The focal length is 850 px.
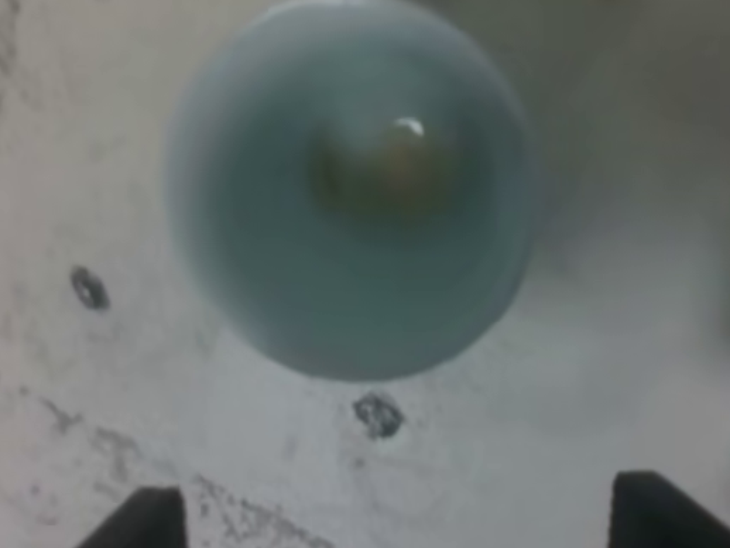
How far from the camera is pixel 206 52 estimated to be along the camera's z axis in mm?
169

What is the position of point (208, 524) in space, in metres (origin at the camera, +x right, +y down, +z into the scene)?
(-0.037, 0.059, 0.197)

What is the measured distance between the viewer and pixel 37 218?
7.48 inches

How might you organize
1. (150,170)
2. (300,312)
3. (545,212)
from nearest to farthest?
(300,312) → (545,212) → (150,170)

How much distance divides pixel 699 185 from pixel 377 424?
0.255 feet

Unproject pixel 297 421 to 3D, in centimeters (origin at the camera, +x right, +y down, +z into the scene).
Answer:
(-1.5, 3.2, 18.4)

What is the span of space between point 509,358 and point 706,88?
0.195ft

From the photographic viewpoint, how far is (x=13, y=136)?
0.186m

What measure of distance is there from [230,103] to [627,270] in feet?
0.252

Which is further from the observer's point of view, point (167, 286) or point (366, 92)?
point (167, 286)

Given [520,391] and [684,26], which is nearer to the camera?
[684,26]

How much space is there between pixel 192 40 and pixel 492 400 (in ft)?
0.303

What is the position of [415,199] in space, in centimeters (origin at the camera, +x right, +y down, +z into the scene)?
(0.9, -1.4, 15.7)

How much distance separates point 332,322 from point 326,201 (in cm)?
3.1

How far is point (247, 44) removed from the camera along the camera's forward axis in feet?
0.410

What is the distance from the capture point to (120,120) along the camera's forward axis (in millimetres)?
178

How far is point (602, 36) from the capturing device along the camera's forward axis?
14.8cm

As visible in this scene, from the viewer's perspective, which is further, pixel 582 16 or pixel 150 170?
pixel 150 170

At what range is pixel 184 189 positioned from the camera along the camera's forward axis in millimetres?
132

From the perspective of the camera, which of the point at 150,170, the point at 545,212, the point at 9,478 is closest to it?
the point at 545,212

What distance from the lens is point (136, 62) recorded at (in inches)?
6.85

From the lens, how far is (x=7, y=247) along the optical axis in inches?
7.64

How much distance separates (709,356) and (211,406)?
103mm
